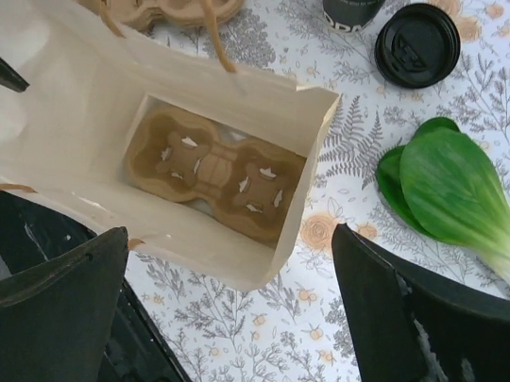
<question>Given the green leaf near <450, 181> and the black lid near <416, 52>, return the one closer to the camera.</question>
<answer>the green leaf</answer>
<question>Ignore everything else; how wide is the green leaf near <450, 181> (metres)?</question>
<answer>0.094 m</answer>
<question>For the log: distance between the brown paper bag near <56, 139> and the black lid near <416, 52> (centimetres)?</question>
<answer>39.5 cm</answer>
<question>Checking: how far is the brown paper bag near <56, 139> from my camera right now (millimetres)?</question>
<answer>317 mm</answer>
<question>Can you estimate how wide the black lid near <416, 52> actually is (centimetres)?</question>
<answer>9.6 cm</answer>
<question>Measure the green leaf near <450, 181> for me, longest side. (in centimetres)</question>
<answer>13.2 cm</answer>
